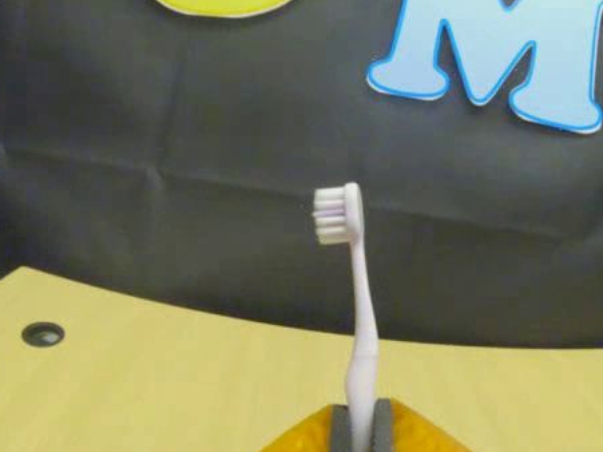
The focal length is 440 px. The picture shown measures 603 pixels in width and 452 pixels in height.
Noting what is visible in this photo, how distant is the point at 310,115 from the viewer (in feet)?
1.948

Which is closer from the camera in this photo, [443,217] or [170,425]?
[170,425]

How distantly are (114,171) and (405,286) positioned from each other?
50.6cm

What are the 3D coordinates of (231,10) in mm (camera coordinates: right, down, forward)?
(-114, -366, 564)

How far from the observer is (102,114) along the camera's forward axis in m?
0.607

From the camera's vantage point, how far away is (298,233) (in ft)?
2.110

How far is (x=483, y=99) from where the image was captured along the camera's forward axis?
56.6 cm

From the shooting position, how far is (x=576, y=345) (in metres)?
0.666

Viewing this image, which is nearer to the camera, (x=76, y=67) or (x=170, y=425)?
(x=170, y=425)

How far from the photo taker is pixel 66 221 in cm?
66.4

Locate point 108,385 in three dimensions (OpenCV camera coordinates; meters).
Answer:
(-0.212, 0.195, 0.401)

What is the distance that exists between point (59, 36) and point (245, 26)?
0.337m

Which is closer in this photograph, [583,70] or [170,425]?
[170,425]

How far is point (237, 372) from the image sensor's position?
47.0 cm

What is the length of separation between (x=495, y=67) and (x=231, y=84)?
0.392 metres

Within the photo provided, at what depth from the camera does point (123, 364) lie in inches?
17.49

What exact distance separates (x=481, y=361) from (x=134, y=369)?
1.501ft

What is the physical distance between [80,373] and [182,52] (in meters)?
0.512

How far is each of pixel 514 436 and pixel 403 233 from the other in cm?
36.6

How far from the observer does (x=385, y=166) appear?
0.604m

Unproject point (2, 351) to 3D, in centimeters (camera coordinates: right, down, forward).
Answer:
(-36.4, 17.0, 39.9)
